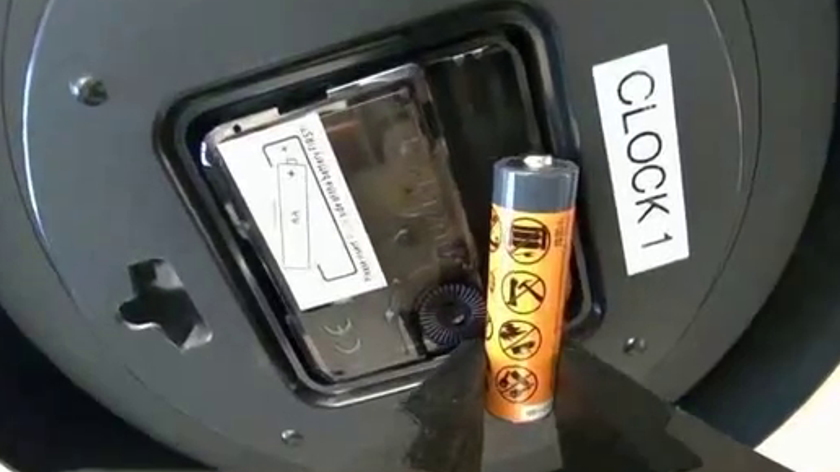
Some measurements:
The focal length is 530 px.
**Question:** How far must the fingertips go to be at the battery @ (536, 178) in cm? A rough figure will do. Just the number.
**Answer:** 5

